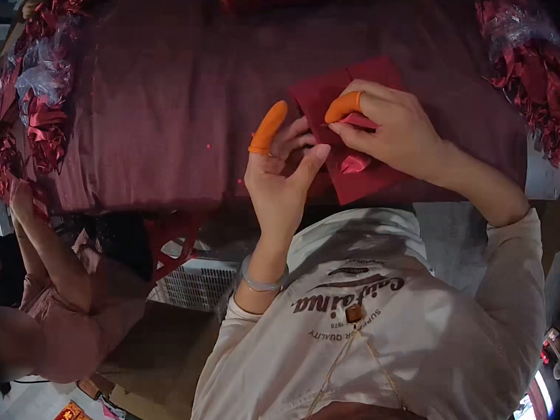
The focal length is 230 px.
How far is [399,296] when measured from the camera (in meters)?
0.208

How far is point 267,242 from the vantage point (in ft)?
0.843

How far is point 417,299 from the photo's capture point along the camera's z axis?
0.191 m

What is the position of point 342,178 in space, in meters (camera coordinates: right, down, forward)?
(0.067, -0.034, 0.236)

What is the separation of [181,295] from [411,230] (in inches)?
53.85

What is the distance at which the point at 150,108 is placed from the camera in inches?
10.36

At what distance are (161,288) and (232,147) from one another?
55.61 inches

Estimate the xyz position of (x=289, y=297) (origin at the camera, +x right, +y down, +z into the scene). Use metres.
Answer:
(0.014, 0.123, 0.301)

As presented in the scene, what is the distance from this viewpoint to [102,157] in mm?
295

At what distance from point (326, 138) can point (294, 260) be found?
28.1 centimetres

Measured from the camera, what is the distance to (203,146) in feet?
0.877

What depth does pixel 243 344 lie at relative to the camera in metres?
0.250

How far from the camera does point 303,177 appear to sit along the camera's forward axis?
22.0cm

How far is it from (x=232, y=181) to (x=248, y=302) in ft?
0.598

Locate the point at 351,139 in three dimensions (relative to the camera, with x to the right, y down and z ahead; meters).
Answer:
(0.069, -0.066, 0.199)

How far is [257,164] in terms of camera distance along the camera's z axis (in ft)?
0.708

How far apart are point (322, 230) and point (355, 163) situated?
0.834ft
